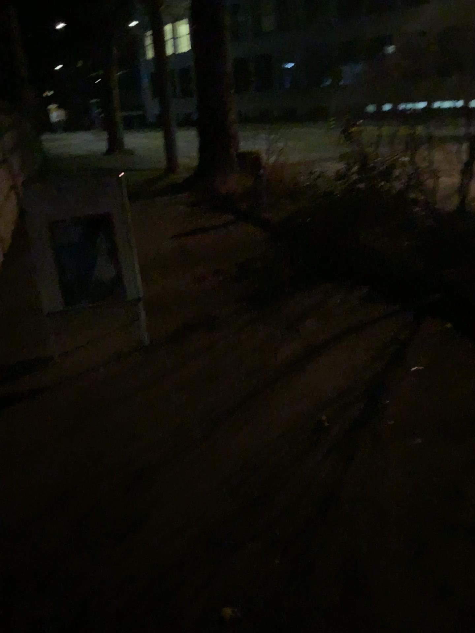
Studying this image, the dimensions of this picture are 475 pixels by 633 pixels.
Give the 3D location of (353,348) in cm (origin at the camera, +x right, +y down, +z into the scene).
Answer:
(76, 25, 337)

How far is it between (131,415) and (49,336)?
1485 millimetres

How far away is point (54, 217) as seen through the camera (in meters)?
3.42

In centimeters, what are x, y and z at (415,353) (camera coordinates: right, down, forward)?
(111, 27, 324)

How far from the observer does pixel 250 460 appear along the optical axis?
7.69 ft

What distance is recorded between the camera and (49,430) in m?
2.71

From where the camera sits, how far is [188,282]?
5.00 meters

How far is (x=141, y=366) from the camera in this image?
133 inches

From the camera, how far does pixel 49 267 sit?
3422 millimetres

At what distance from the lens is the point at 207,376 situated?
3164 millimetres

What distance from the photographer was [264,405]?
2781 mm

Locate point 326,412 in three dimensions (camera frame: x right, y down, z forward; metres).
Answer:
(0.46, 0.53, 2.66)

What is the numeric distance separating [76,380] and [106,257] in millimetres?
854

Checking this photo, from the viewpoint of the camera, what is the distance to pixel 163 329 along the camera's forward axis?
3967 mm

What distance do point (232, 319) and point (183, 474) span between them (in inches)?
75.3
